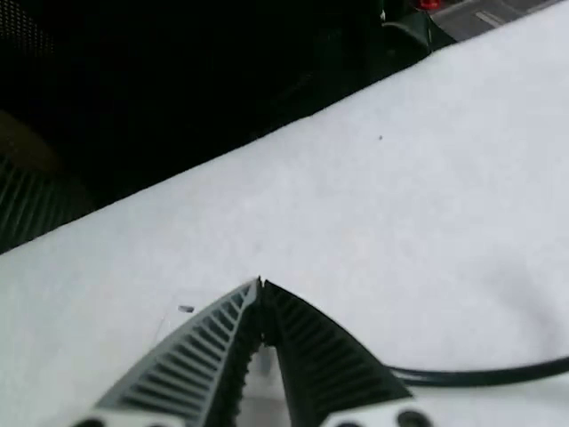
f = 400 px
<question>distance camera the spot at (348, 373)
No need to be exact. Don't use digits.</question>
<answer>Nine centimetres.</answer>
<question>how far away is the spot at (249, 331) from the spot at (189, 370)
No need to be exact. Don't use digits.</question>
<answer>Two centimetres.</answer>
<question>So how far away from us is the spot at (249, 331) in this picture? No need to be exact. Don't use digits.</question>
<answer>Eleven centimetres.</answer>
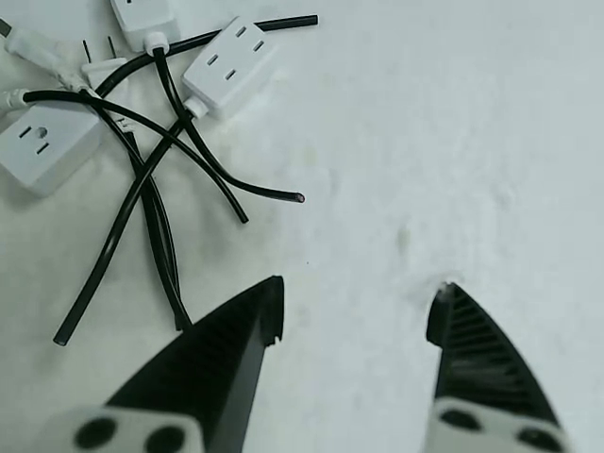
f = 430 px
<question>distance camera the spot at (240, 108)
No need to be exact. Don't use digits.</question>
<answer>Twenty-three centimetres.</answer>
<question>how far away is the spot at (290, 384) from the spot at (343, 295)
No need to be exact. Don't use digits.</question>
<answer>Five centimetres.</answer>
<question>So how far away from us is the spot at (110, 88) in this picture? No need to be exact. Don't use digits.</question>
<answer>Twenty-two centimetres.</answer>
